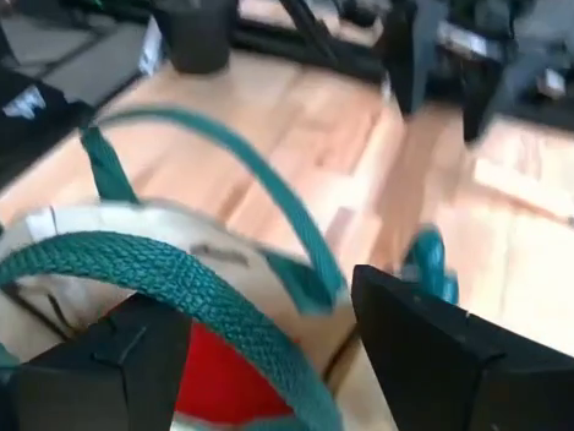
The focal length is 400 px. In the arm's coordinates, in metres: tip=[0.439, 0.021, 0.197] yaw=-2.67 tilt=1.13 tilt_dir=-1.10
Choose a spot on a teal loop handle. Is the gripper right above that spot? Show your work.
Teal loop handle: pixel (149, 278)
Where the gripper would land: below the image
Offset right in the image ~ -0.031 m
Offset up in the image ~ -0.011 m, after correcting for the viewing angle (in raw pixels, the point is above the landing spot)
Image right, in the arm's axes = (cos(yaw), sin(yaw)) = (cos(-2.67), sin(-2.67)) = (-0.891, -0.454)
Image up, in the arm's axes = (-sin(yaw), cos(yaw)) = (0.454, -0.891)
Move = offset right * image right + offset up * image up = -0.031 * (-0.891, -0.454) + (-0.011) * (0.454, -0.891) = (0.023, 0.024) m
Goal = tip + move = (0.439, 0.021) + (0.023, 0.024) = (0.462, 0.045) m
Length of the move = sqrt(0.023**2 + 0.024**2) = 0.033 m
Lined up (within 0.02 m)? 0.033 >= 0.02, so no
